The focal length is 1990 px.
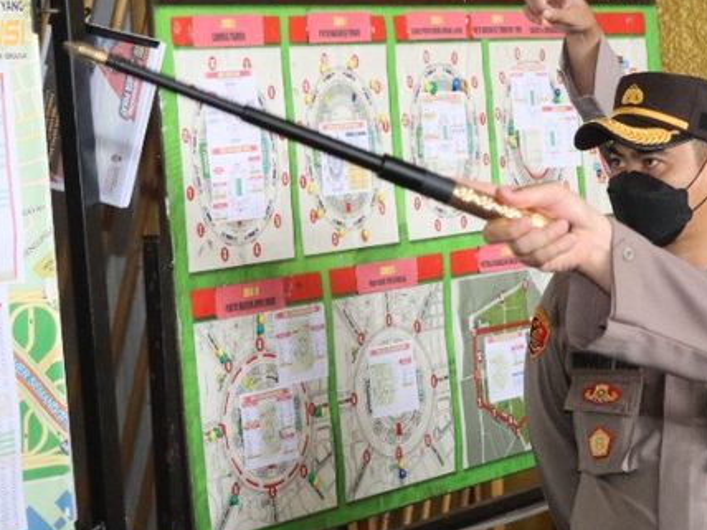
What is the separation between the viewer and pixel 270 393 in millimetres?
4235

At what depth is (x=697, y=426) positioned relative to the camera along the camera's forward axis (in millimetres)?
2973

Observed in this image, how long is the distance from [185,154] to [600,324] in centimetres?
208

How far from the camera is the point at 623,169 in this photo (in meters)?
3.11

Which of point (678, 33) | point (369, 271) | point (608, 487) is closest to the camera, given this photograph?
point (608, 487)

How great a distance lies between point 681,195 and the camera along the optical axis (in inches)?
119

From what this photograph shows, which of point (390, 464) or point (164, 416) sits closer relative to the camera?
point (164, 416)

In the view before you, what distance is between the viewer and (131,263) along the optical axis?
4691 mm

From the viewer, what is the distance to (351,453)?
4463 mm

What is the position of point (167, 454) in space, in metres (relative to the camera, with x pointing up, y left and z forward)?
(-0.36, 0.35, 3.82)

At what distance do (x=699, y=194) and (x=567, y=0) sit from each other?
80 centimetres

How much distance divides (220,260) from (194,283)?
9cm

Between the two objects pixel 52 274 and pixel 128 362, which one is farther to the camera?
pixel 128 362

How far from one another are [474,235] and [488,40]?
50 cm

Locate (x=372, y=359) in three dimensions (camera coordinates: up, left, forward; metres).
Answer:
(-0.21, -0.04, 4.52)

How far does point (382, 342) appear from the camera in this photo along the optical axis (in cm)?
456

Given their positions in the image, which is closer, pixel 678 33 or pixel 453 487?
pixel 453 487

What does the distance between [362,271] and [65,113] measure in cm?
123

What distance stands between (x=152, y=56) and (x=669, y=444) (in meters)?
1.34

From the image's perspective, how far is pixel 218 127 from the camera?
13.7 ft

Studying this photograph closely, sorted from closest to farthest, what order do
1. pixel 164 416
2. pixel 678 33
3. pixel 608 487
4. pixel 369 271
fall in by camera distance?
1. pixel 608 487
2. pixel 164 416
3. pixel 369 271
4. pixel 678 33

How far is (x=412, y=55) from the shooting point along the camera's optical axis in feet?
15.4

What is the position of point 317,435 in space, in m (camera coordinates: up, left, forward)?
(-0.37, 0.08, 4.36)
